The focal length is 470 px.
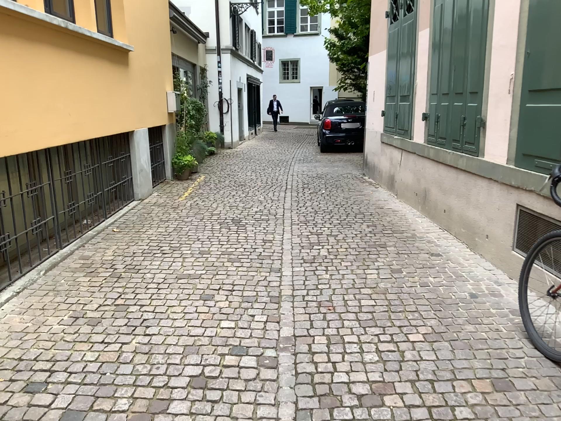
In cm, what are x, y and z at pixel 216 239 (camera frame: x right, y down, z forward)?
(-62, 30, 491)

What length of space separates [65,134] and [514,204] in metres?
3.93

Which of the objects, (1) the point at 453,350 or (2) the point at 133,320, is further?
(2) the point at 133,320

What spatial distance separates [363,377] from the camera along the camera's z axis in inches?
97.1

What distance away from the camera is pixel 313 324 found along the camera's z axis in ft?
10.0

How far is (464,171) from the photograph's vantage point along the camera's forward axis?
4520 millimetres

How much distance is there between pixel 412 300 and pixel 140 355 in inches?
73.9

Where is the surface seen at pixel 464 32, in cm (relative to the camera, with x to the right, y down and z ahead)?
(179, -168, 443)

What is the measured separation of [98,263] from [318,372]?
244 cm

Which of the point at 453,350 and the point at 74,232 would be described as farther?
the point at 74,232

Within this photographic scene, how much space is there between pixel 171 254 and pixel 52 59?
2.02 m

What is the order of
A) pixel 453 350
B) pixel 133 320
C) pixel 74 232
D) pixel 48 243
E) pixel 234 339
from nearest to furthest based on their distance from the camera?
pixel 453 350 < pixel 234 339 < pixel 133 320 < pixel 48 243 < pixel 74 232

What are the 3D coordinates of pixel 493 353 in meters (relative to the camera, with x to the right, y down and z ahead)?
(1.23, 0.80, 2.63)

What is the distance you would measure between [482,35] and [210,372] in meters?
3.58

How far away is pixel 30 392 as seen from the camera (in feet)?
7.56

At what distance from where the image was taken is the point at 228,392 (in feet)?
7.72

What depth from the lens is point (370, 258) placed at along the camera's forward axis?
424 cm

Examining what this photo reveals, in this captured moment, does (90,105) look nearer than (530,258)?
No

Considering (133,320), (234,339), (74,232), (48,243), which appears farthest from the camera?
(74,232)

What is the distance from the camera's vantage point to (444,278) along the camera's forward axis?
3.69 metres

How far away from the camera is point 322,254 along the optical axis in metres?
4.41

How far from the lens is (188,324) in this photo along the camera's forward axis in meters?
3.05

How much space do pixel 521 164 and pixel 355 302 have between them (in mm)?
1642
